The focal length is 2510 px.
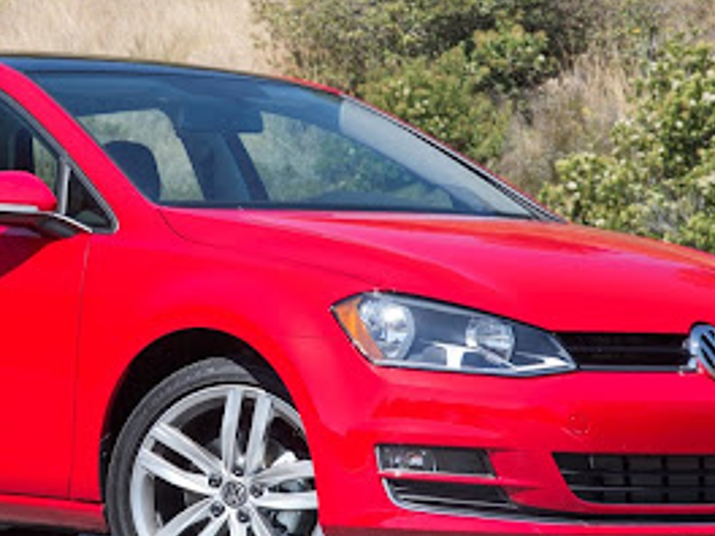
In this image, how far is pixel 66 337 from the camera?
7292 mm

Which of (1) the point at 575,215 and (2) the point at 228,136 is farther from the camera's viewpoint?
(1) the point at 575,215

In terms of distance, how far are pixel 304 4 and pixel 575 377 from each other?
74.4 feet

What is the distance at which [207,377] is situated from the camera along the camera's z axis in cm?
698

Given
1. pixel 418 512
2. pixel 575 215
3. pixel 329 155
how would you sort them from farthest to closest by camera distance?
pixel 575 215 → pixel 329 155 → pixel 418 512

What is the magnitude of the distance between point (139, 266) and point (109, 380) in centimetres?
34

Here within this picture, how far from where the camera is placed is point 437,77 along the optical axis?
25211mm

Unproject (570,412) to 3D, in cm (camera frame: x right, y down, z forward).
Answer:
(56, 38, 664)

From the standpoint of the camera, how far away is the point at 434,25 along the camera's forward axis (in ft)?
93.1

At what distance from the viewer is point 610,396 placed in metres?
6.71

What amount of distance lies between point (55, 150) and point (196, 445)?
1146mm

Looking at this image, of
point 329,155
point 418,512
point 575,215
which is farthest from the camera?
point 575,215

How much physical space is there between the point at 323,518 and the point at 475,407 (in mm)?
513

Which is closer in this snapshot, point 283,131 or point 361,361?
point 361,361

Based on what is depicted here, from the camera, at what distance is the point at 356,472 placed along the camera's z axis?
6671mm

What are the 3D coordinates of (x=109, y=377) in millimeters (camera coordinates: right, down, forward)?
(-711, 316, 7192)

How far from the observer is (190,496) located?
709 centimetres

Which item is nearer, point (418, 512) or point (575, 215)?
point (418, 512)

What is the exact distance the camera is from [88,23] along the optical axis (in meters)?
33.6

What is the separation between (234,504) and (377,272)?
778 millimetres

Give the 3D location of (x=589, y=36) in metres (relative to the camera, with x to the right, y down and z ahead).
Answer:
(2.62, -2.62, 28.55)

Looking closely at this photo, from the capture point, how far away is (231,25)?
104 feet

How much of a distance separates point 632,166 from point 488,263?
40.4ft
